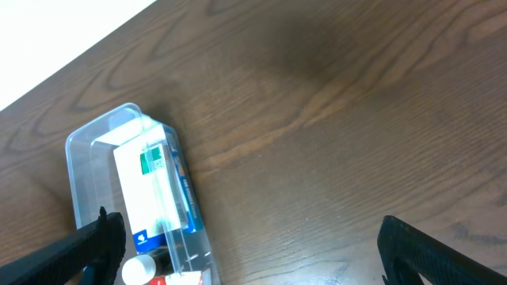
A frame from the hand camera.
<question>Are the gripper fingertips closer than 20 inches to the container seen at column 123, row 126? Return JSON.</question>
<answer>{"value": true}</answer>
